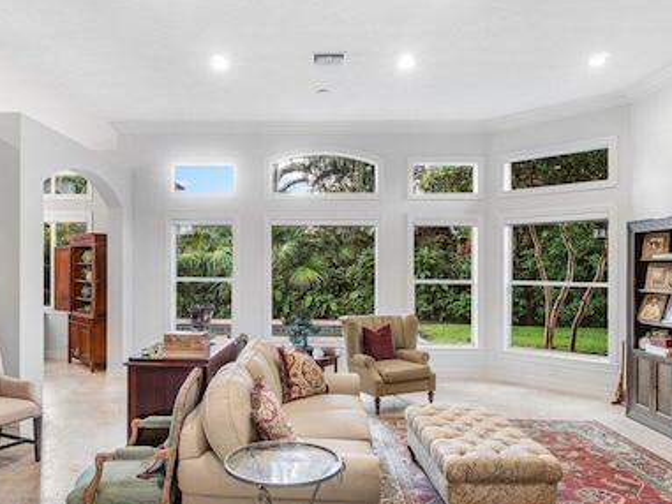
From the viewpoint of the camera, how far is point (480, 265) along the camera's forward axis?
22.3 feet

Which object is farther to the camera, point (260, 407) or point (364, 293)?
point (364, 293)

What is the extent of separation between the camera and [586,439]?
4335 mm

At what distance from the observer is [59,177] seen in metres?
8.71

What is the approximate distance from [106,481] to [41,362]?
291 centimetres

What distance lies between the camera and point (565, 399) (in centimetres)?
566

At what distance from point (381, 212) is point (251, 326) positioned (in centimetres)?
229

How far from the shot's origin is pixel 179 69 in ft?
17.2

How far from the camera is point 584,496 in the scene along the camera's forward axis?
329cm

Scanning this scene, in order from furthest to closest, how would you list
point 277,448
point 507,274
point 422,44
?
point 507,274 > point 422,44 > point 277,448

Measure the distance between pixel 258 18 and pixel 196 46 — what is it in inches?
33.4

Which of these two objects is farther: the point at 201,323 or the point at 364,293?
the point at 364,293

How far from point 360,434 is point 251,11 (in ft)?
10.2

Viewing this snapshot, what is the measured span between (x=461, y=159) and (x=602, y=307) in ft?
8.42

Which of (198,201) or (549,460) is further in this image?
(198,201)

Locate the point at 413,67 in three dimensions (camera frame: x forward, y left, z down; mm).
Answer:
(4979, -755, -1759)

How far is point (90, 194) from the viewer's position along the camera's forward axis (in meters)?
8.68

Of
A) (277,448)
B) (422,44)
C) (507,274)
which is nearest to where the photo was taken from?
(277,448)

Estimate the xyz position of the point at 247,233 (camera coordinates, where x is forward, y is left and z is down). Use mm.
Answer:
(7092, 1145, -243)

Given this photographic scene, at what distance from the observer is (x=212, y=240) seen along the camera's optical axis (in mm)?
7239

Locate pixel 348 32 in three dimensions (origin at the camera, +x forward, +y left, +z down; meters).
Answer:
(4.29, -0.11, -1.78)

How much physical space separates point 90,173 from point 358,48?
3528 millimetres

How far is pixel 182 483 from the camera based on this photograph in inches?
103
